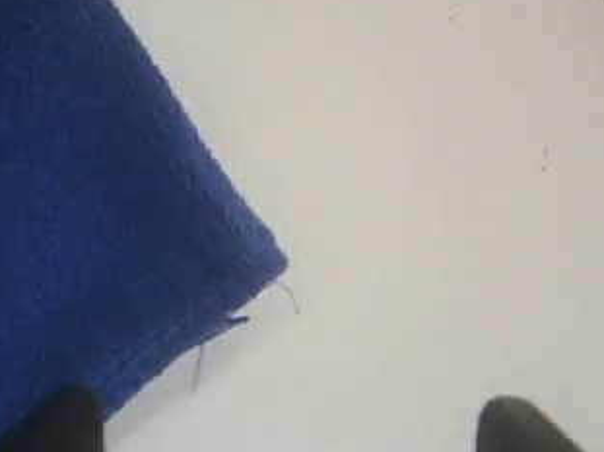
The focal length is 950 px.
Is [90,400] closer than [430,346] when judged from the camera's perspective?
Yes

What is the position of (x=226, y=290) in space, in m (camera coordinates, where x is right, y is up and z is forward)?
(-0.016, -0.014, 0.203)

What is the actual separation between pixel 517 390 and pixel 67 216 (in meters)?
0.16

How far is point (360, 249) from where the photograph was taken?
0.816 ft

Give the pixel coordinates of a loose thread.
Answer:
(199, 363)

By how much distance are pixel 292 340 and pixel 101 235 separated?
0.196 ft

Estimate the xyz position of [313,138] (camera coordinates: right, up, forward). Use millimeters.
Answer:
(3, 22, 244)

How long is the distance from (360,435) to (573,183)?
148 mm

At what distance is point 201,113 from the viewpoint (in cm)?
21.8

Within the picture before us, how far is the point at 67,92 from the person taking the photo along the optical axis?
18.4 cm

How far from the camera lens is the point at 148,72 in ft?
0.65

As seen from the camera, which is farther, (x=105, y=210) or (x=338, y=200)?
(x=338, y=200)

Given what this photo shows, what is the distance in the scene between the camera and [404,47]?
0.921 feet

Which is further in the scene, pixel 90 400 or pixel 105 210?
pixel 105 210

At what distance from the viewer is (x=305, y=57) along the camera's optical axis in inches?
9.75

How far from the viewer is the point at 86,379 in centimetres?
17.7

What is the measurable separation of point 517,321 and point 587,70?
0.12m

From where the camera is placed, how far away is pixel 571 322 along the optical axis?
31.9 centimetres
